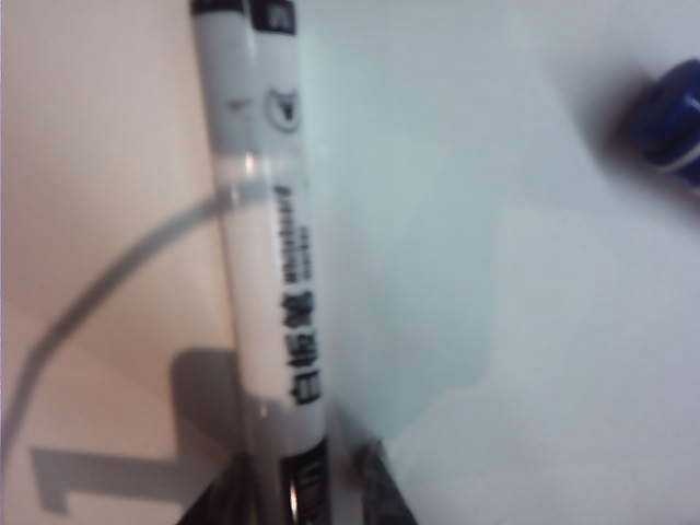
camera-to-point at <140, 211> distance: 9.4 centimeters
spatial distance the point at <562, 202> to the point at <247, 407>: 6.6 centimeters
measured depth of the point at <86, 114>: 9.0 centimeters
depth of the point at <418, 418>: 9.8 centimeters
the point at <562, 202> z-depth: 8.3 centimeters
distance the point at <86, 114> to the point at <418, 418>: 8.4 centimeters
